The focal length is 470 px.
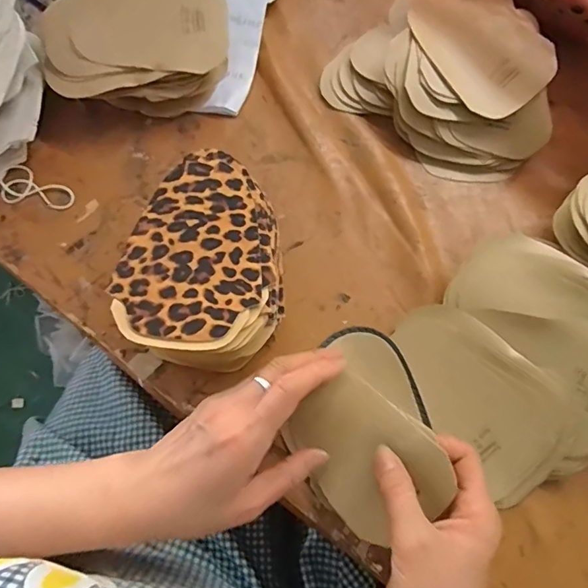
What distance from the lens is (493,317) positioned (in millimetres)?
341

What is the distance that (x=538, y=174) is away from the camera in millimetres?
418

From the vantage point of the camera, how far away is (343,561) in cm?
42.9

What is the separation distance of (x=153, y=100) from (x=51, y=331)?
0.798 meters

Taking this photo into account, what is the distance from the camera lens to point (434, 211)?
0.410 meters

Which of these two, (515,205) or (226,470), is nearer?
(226,470)

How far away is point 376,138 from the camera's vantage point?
1.405ft

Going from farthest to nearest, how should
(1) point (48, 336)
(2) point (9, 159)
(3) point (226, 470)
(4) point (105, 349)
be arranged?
1. (1) point (48, 336)
2. (2) point (9, 159)
3. (4) point (105, 349)
4. (3) point (226, 470)

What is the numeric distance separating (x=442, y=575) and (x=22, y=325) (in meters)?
1.104

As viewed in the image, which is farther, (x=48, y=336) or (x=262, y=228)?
(x=48, y=336)

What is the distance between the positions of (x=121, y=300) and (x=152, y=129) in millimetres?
196

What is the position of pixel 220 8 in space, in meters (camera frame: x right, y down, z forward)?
(-0.063, -0.245, 0.405)

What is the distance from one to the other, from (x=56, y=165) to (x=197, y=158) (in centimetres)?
16.6

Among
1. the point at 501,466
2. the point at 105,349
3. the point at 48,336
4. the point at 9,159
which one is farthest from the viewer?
the point at 48,336

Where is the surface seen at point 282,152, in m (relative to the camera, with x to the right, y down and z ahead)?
(-0.011, -0.130, 0.429)

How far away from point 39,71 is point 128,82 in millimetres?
82

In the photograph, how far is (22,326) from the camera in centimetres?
109.8

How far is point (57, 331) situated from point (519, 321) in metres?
0.986

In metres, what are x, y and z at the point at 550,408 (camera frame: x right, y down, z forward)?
(0.182, 0.082, 0.327)

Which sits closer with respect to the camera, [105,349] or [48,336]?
[105,349]

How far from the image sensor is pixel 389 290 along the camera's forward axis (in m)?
0.391

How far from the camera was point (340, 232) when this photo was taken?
406 millimetres

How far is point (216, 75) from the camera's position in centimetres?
42.1
